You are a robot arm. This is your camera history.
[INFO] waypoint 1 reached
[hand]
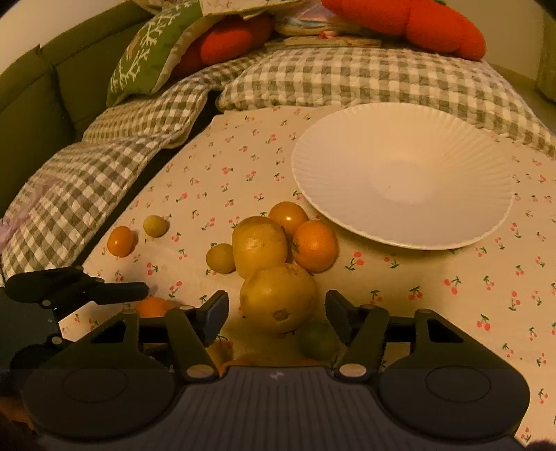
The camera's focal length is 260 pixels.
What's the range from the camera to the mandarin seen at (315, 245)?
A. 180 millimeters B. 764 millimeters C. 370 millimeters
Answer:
A. 180 millimeters
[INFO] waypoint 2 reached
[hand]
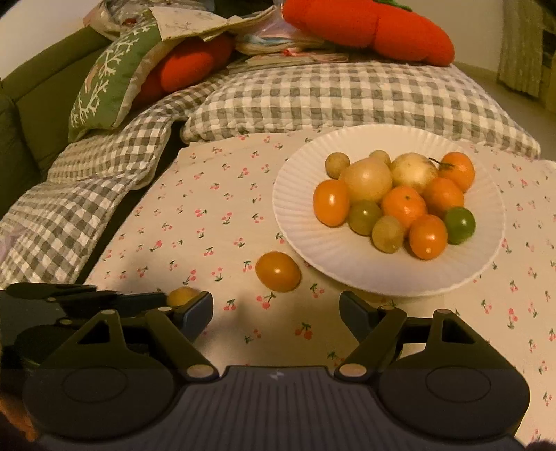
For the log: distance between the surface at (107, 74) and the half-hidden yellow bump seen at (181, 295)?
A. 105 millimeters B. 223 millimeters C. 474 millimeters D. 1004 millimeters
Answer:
C. 474 millimeters
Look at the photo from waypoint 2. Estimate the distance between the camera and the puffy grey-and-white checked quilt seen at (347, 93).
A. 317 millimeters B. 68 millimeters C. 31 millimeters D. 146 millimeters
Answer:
A. 317 millimeters
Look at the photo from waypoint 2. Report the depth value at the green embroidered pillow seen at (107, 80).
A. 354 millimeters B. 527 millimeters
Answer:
A. 354 millimeters
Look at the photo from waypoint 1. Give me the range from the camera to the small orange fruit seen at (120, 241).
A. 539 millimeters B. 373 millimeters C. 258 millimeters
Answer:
C. 258 millimeters
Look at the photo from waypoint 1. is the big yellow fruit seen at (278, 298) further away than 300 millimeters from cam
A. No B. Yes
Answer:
A. No
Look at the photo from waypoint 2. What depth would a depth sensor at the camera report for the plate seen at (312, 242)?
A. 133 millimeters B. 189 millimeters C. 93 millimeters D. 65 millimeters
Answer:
B. 189 millimeters
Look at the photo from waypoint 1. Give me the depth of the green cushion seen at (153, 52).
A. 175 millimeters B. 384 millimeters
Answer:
B. 384 millimeters
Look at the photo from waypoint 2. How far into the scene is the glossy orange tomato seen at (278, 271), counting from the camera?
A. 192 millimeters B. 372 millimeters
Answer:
A. 192 millimeters
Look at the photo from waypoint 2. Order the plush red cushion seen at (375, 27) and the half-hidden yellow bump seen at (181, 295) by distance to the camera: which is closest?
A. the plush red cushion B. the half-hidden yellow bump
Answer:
B. the half-hidden yellow bump
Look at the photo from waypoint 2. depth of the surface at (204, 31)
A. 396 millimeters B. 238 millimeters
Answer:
A. 396 millimeters
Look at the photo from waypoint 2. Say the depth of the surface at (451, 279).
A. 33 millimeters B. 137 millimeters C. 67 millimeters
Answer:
B. 137 millimeters
